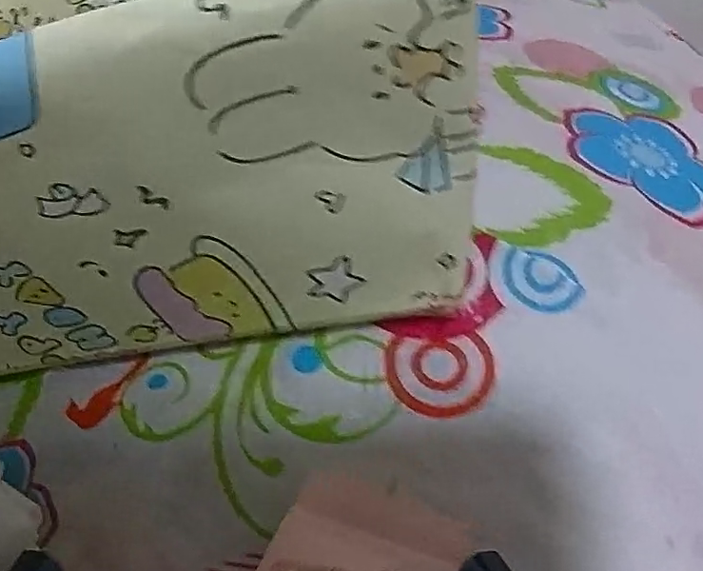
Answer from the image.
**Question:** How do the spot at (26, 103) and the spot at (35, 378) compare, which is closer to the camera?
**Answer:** spot at (26, 103)

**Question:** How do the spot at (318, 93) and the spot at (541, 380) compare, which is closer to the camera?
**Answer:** spot at (318, 93)

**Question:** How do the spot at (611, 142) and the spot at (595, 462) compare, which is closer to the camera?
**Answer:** spot at (595, 462)

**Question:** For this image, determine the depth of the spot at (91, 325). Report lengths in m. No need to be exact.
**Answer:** 0.14

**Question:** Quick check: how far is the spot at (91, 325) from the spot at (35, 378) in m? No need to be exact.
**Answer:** 0.04

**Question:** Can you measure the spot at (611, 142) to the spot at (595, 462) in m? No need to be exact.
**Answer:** 0.16

